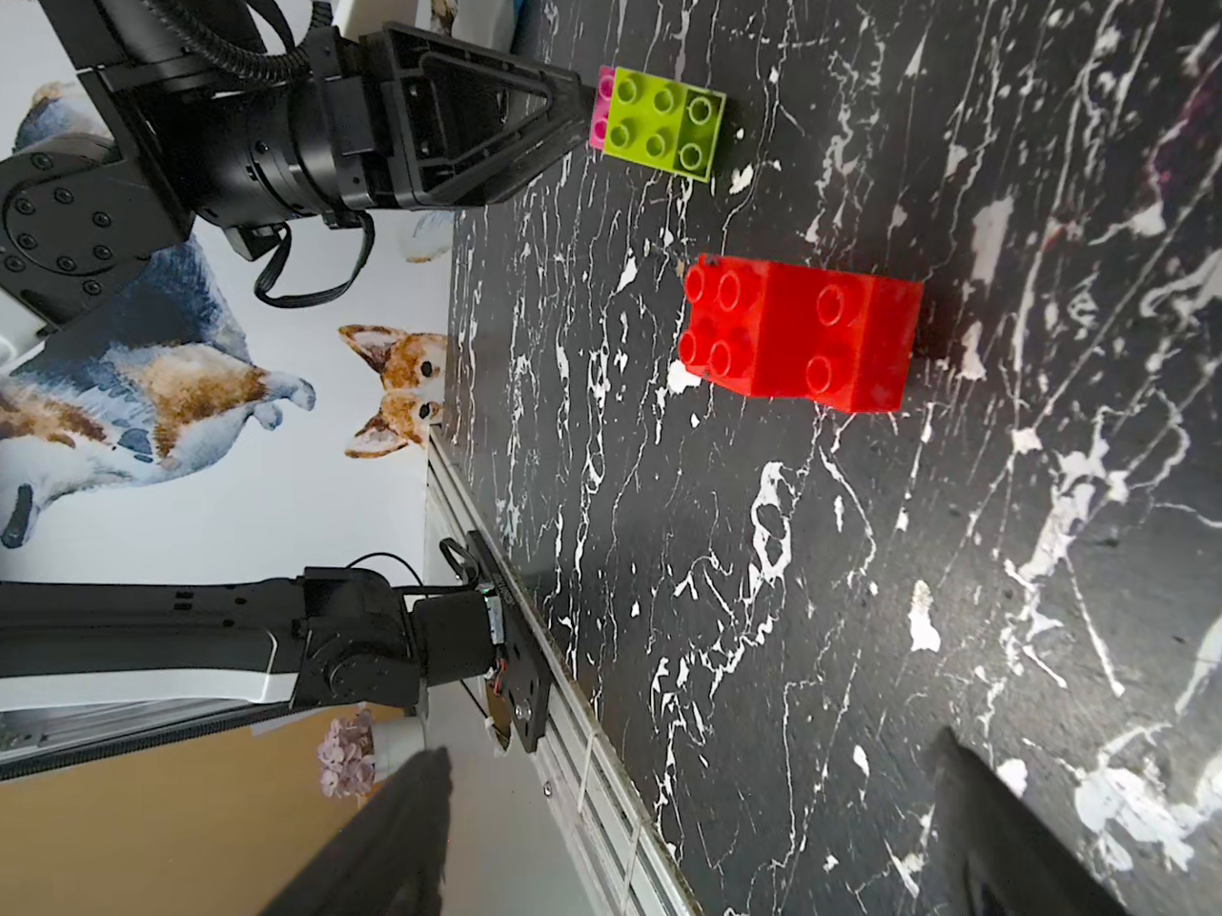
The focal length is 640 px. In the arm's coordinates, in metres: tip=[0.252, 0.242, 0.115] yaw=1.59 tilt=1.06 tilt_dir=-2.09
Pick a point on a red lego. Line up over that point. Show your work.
Red lego: pixel (793, 333)
Spot straight below the gripper: (1068, 650)
Offset right in the image ~ -0.042 m
Offset up in the image ~ 0.071 m
Image right, in the arm's axes = (cos(yaw), sin(yaw)) = (cos(1.59), sin(1.59)) = (-0.019, 1.000)
Image up, in the arm's axes = (-sin(yaw), cos(yaw)) = (-1.000, -0.019)
Move = offset right * image right + offset up * image up = -0.042 * (-0.019, 1.000) + 0.071 * (-1.000, -0.019) = (-0.070, -0.043) m
Goal = tip + move = (0.252, 0.242) + (-0.070, -0.043) = (0.182, 0.199) m
Length of the move = sqrt((-0.070)**2 + (-0.043)**2) = 0.082 m
Lined up before the move (within 0.02 m)? 0.082 >= 0.02, so no
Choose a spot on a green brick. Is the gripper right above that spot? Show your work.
Green brick: pixel (666, 114)
Spot straight below the gripper: (1068, 650)
Offset right in the image ~ -0.143 m
Offset up in the image ~ 0.164 m
Image right, in the arm's axes = (cos(yaw), sin(yaw)) = (cos(1.59), sin(1.59)) = (-0.019, 1.000)
Image up, in the arm's axes = (-sin(yaw), cos(yaw)) = (-1.000, -0.019)
Move = offset right * image right + offset up * image up = -0.143 * (-0.019, 1.000) + 0.164 * (-1.000, -0.019) = (-0.161, -0.146) m
Goal = tip + move = (0.252, 0.242) + (-0.161, -0.146) = (0.091, 0.096) m
Length of the move = sqrt((-0.161)**2 + (-0.146)**2) = 0.217 m
Lined up (within 0.02 m)? 0.217 >= 0.02, so no
